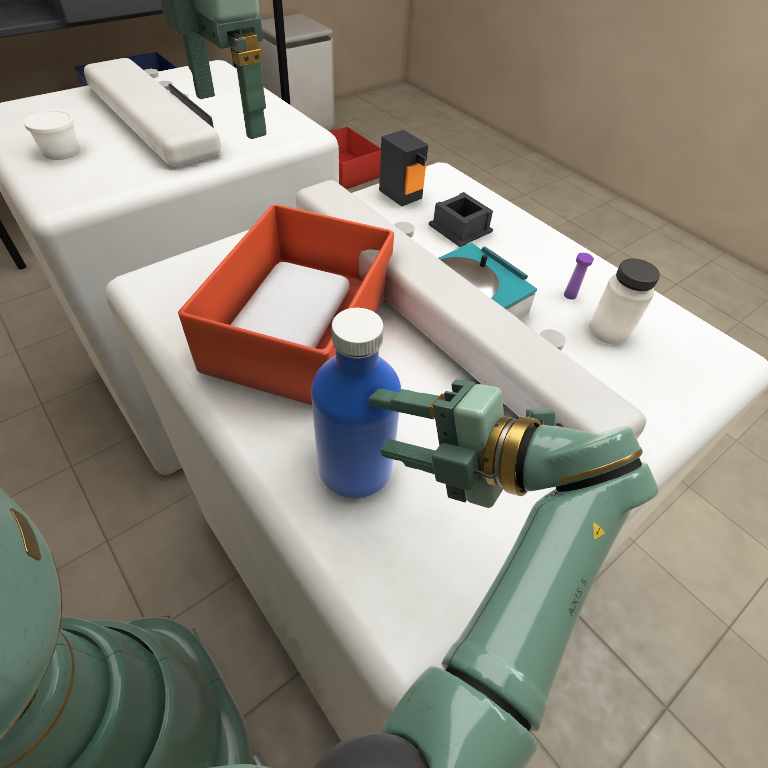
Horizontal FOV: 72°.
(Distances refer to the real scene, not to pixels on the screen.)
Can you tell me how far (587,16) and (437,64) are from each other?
1.181m

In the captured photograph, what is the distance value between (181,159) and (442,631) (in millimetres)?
1062

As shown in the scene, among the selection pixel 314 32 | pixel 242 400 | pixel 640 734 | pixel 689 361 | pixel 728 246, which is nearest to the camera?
pixel 242 400

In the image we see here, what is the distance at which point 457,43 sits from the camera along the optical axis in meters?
3.429

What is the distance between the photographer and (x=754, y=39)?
7.322 feet

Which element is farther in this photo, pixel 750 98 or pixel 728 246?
pixel 728 246

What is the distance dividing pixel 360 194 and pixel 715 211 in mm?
2320

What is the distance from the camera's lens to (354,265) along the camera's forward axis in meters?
0.934

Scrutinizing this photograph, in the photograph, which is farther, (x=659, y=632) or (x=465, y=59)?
(x=465, y=59)

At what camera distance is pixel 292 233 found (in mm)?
925

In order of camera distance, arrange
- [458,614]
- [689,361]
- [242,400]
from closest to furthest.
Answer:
[458,614] → [242,400] → [689,361]

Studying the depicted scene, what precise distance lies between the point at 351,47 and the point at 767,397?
3.209 meters

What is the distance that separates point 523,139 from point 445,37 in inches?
34.69

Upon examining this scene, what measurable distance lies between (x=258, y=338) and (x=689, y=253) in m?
2.695

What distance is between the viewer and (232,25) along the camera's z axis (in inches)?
19.38

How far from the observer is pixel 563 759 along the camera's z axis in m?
1.274

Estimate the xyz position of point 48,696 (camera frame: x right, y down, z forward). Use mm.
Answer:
(-402, 375, 635)

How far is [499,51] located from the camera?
10.543 ft

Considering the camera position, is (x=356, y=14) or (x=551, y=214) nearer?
(x=551, y=214)

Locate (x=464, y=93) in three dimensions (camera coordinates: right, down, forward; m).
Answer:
(0.542, -1.957, 3.566)

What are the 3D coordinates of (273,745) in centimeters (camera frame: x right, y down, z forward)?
(-26.4, 86.3, 126.4)

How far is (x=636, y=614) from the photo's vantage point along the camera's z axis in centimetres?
150.5

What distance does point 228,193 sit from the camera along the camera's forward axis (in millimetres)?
1202
